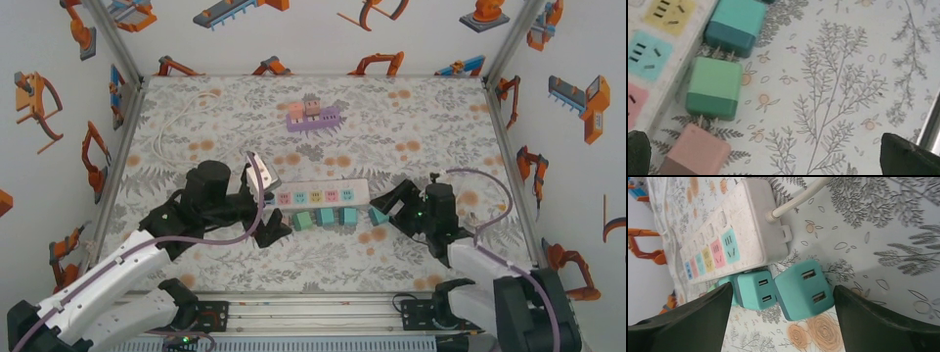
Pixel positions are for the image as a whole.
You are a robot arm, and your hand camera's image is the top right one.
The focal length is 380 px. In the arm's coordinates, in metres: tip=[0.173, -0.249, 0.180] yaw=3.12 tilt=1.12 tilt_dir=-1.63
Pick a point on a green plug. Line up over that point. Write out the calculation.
Green plug: pixel (714, 88)
Going straight down, the gripper lands at: (750, 164)
Error right in the picture: about -0.030 m
Error up in the picture: about 0.058 m
Picture right, in the arm's axes = (cos(yaw), sin(yaw)) = (cos(3.12), sin(3.12)) = (-1.000, 0.022)
Picture up, in the arm's axes = (-sin(yaw), cos(yaw)) = (-0.022, -1.000)
Move = error right * picture right + error up * picture up = -0.030 * (-1.000, 0.022) + 0.058 * (-0.022, -1.000) = (0.029, -0.059) m
New position = tip + move = (0.173, -0.249) + (0.029, -0.059) = (0.202, -0.308) m
Length of the move = sqrt(0.029^2 + (-0.059)^2) = 0.066 m
Already lined up (within 0.02 m)? 0.066 >= 0.02, so no
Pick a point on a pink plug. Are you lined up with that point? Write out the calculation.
Pink plug: pixel (697, 159)
Going straight down, the gripper lands at: (750, 164)
Error right in the picture: about -0.041 m
Error up in the picture: about 0.002 m
Picture right, in the arm's axes = (cos(yaw), sin(yaw)) = (cos(3.12), sin(3.12)) = (-1.000, 0.022)
Picture up, in the arm's axes = (-sin(yaw), cos(yaw)) = (-0.022, -1.000)
Move = error right * picture right + error up * picture up = -0.041 * (-1.000, 0.022) + 0.002 * (-0.022, -1.000) = (0.041, -0.003) m
New position = tip + move = (0.173, -0.249) + (0.041, -0.003) = (0.214, -0.252) m
Length of the move = sqrt(0.041^2 + (-0.003)^2) = 0.041 m
Lined up (within 0.02 m)? 0.041 >= 0.02, so no
